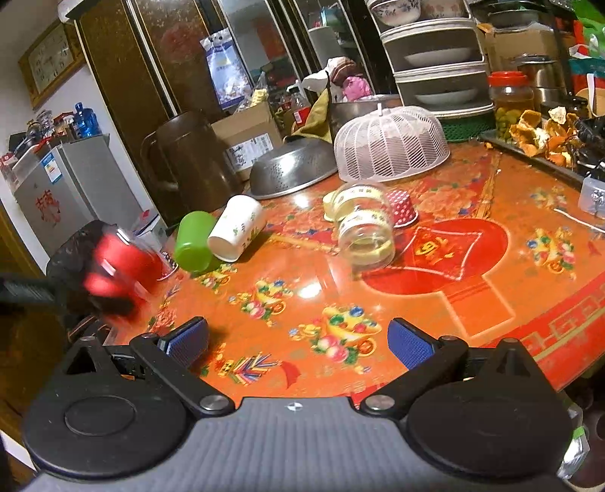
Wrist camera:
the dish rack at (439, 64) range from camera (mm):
432
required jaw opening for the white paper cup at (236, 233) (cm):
5.7
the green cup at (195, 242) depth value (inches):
15.0
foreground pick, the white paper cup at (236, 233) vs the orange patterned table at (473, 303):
orange patterned table
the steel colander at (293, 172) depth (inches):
22.1
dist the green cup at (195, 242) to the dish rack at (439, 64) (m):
0.577
